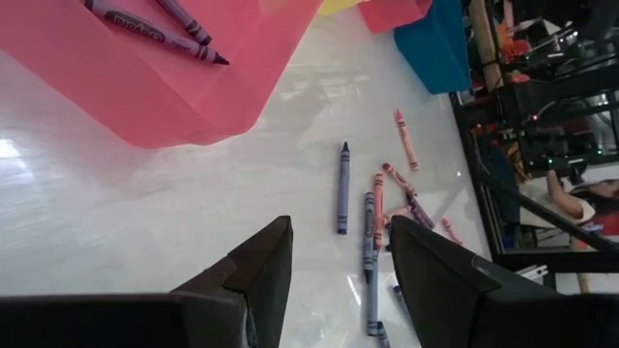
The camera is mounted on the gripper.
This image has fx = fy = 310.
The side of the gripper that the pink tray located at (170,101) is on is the left.
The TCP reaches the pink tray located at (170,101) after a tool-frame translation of 0.060 metres left, 0.043 metres up and 0.017 metres forward.
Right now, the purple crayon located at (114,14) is 0.150 metres from the gripper tips.
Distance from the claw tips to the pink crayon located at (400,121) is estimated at 0.388 metres.
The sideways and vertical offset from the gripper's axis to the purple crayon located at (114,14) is 0.107 metres left and 0.078 metres up.
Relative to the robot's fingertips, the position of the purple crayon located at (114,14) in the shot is higher.
